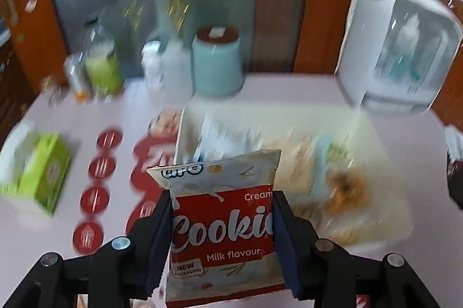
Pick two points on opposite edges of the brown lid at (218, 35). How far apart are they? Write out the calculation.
Real size ≈ 8.4 cm
Edge pixels: (196, 35), (238, 35)
Apparent size = 238 − 196 = 42 px
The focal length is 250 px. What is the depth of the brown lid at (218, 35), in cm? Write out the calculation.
Depth = focal length × real size ÷ apparent size = 250 × 8.4 ÷ 42 = 50.0 cm
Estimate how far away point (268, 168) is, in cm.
11.2
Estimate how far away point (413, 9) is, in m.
0.342
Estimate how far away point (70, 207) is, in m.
0.351
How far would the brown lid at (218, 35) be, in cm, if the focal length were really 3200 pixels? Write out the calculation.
Depth = focal length × real size ÷ apparent size = 3200 × 8.4 ÷ 42 = 640.0 cm
